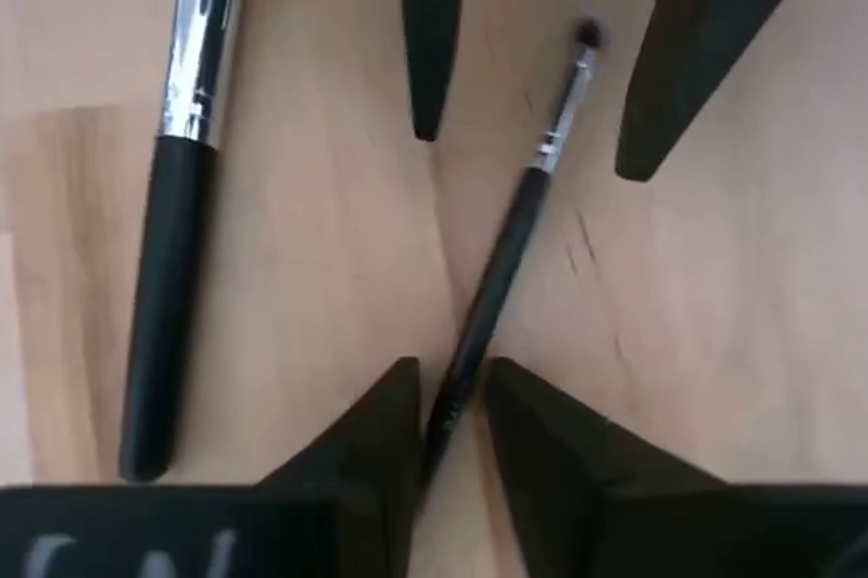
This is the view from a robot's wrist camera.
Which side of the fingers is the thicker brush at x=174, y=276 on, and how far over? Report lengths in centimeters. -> 5.2 cm left
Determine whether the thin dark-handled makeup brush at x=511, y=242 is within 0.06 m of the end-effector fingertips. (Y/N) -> Y
